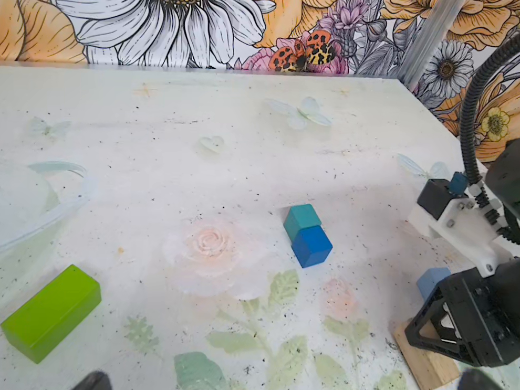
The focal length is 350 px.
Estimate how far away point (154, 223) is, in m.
0.38
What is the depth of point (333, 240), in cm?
44.2
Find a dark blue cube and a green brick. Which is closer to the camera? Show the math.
Dark blue cube: pixel (311, 245), depth: about 38.7 cm
Green brick: pixel (34, 328), depth: about 25.7 cm
Compare the depths: 25.7 < 38.7
Closer: green brick
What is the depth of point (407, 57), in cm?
86.2
